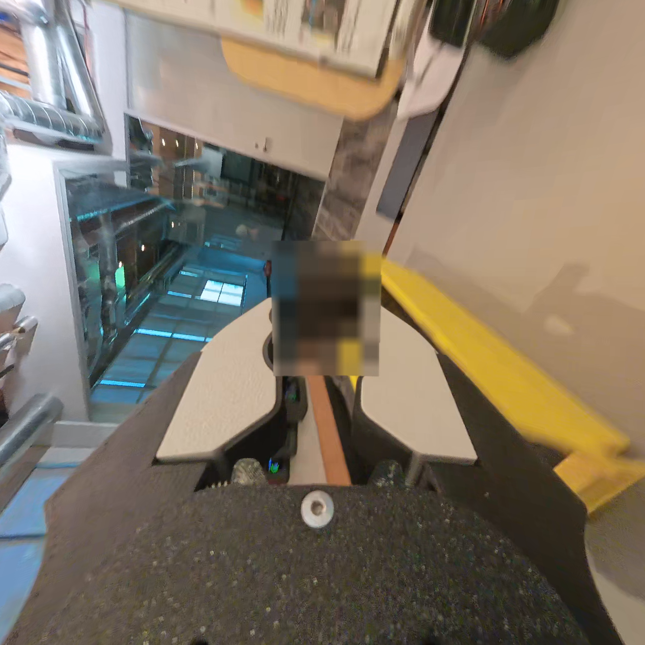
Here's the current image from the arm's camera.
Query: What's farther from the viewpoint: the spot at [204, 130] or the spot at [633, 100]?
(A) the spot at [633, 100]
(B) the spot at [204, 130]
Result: B
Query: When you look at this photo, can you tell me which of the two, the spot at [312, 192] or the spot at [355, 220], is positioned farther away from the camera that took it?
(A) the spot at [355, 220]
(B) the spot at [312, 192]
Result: B
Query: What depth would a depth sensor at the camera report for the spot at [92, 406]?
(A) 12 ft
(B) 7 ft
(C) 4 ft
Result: A
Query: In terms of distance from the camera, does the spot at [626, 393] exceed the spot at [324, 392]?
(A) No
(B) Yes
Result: A
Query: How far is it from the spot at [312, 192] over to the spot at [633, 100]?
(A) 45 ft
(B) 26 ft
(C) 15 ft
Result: C
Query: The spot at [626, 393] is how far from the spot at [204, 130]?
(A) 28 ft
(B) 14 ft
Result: B
